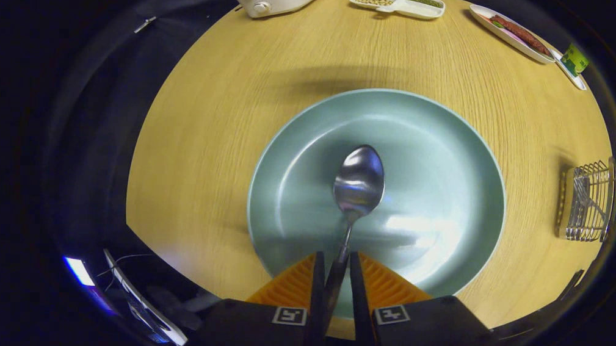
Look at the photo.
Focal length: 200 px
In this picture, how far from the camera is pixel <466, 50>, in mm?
149
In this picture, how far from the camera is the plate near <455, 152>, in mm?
135
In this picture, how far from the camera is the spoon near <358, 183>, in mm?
141
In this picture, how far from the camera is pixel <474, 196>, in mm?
123
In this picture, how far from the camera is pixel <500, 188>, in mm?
99
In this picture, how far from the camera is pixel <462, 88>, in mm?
147
